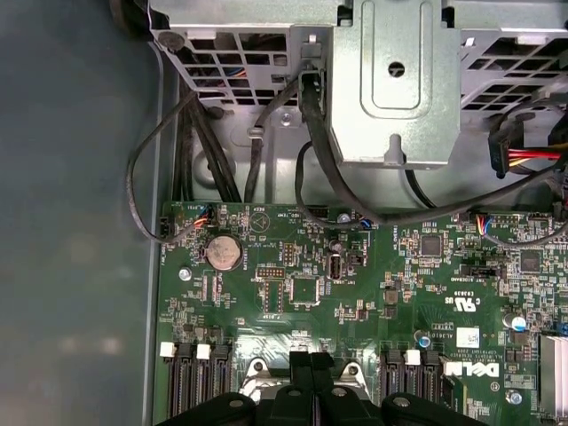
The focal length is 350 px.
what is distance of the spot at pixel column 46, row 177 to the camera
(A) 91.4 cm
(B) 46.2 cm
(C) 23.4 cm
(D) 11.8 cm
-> (D) 11.8 cm
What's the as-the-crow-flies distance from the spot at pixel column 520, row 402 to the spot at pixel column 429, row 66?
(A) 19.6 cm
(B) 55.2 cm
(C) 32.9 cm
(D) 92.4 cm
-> (A) 19.6 cm
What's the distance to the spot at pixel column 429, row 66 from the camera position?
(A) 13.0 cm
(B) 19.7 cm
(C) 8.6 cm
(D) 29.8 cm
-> (A) 13.0 cm
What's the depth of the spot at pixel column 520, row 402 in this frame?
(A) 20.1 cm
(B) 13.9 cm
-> (A) 20.1 cm
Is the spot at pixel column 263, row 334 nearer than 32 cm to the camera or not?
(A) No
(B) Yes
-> (B) Yes
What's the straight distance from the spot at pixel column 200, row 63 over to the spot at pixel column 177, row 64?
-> 1.1 cm
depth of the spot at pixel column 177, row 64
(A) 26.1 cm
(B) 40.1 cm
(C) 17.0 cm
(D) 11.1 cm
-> (C) 17.0 cm
